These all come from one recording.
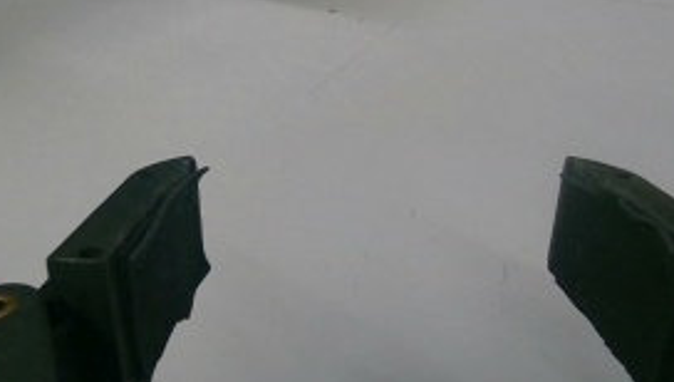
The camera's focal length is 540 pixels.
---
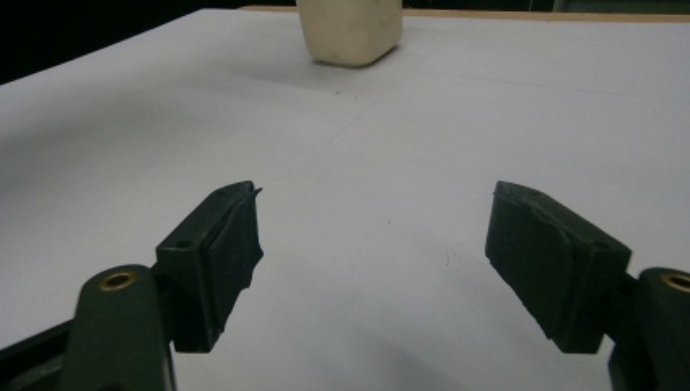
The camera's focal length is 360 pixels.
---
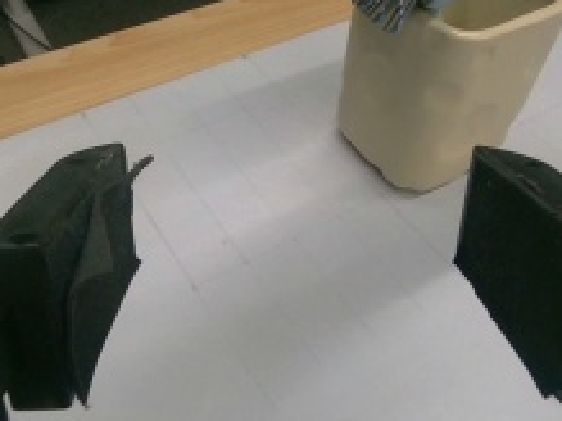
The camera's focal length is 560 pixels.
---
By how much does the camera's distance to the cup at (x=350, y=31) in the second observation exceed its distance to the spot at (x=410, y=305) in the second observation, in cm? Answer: about 16.3 centimeters
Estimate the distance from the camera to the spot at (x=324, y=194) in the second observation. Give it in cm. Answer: about 20.6 centimeters
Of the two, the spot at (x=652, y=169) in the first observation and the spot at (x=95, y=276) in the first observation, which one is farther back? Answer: the spot at (x=652, y=169) in the first observation
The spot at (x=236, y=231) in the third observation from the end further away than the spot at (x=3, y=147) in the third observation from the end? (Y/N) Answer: N
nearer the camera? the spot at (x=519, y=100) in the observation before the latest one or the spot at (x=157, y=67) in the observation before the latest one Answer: the spot at (x=519, y=100) in the observation before the latest one
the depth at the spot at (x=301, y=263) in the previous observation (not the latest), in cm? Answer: about 17.1 centimeters
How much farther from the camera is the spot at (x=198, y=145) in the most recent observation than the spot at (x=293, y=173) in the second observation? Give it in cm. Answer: 11.6 centimeters
